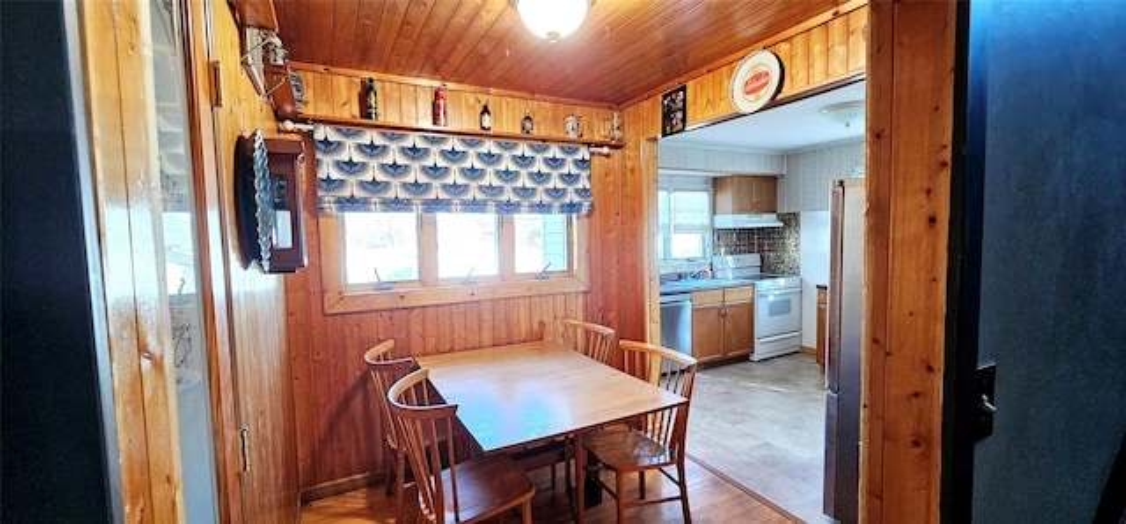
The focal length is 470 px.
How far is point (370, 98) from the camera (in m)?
2.576
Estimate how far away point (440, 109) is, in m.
2.736
